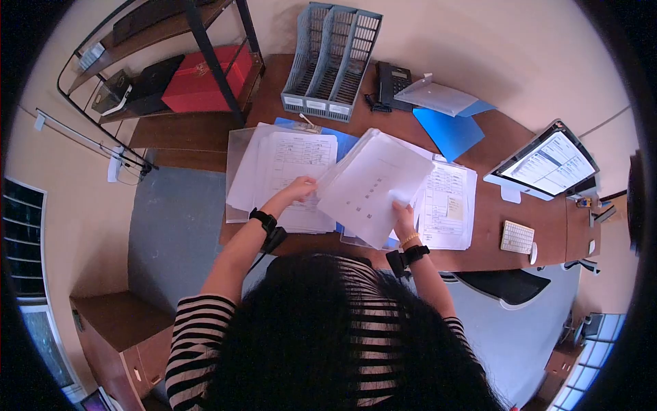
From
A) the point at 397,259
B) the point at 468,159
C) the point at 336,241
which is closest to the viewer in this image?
the point at 397,259

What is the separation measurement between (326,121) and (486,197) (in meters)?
0.69

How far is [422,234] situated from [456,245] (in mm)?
148

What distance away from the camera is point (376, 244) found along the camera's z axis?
0.52 metres

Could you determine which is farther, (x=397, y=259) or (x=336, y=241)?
(x=336, y=241)

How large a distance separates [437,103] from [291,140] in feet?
1.63

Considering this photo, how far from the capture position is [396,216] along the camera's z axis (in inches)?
20.80

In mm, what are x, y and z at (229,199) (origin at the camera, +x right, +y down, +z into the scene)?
(-291, -15, 607)

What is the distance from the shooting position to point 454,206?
623 millimetres

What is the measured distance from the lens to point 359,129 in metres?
0.66

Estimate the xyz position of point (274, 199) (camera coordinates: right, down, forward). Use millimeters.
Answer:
(-108, -10, 460)

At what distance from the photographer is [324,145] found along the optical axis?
2.079 ft

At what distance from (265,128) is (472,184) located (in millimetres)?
763

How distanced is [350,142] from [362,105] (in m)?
0.16

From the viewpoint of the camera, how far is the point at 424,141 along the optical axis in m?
0.65

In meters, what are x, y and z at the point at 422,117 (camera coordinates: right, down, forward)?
(0.359, -0.314, 0.655)

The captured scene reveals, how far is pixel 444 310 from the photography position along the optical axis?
1.137 feet

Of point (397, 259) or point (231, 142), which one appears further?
point (231, 142)

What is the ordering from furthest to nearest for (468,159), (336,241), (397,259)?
1. (468,159)
2. (336,241)
3. (397,259)

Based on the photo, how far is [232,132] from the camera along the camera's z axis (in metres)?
0.62

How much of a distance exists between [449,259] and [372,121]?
560 mm

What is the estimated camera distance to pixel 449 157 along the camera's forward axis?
25.64 inches
